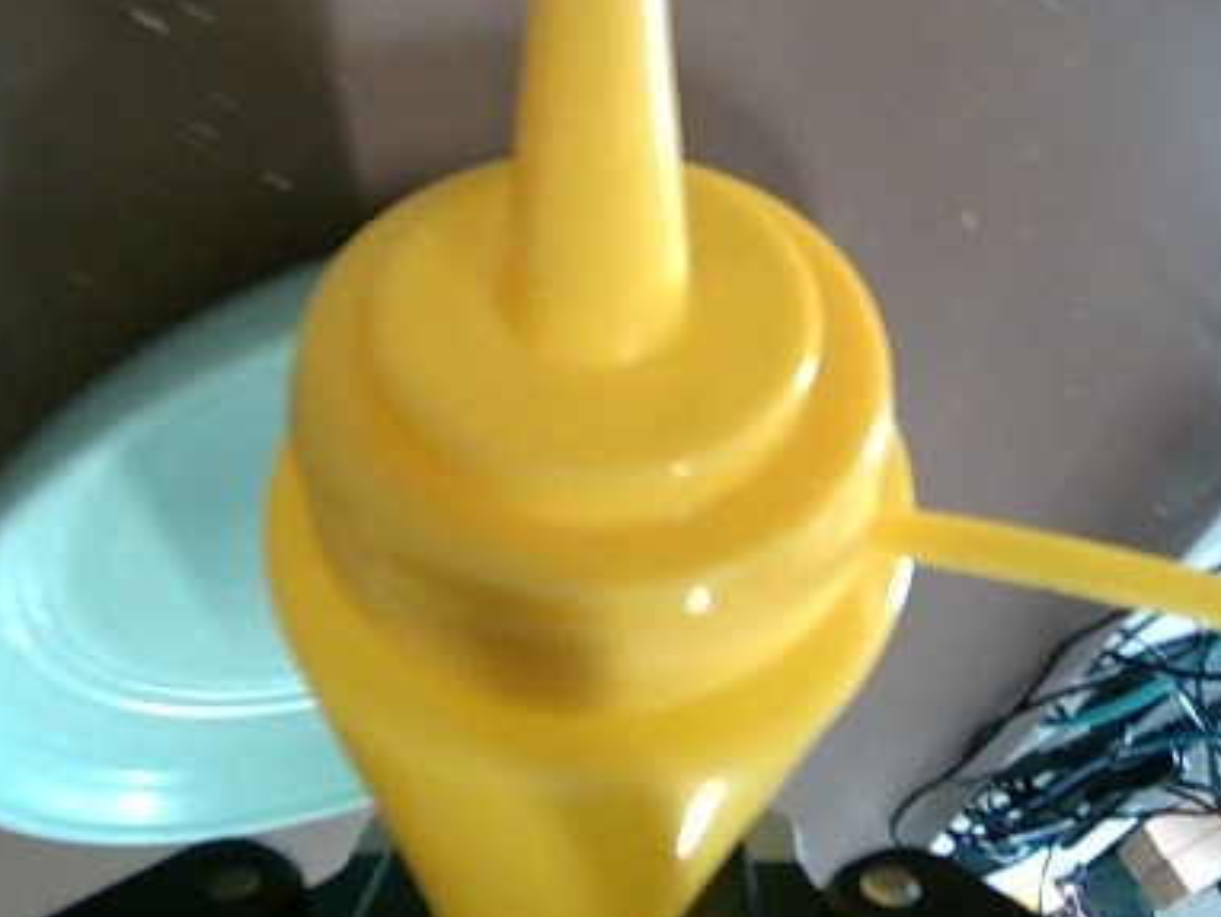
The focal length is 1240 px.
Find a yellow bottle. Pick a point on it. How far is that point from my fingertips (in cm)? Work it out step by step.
Where the fingertips would meet: at (607, 752), depth ~ 16.4 cm
Yellow bottle: at (592, 464), depth ~ 9.5 cm
Forward = object depth - fingertip depth = 9.5 - 16.4 = -6.9 cm
Right of the fingertips ~ 0.3 cm
Down from the fingertips ~ -4.7 cm
Straight-line distance = sqrt(forward**2 + right**2 + down**2) = sqrt((-6.9)**2 + 0.3**2 + (-4.7)**2) = 8.4 cm
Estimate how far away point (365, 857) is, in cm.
11.9
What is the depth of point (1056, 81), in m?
0.275
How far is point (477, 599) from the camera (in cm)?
9.4
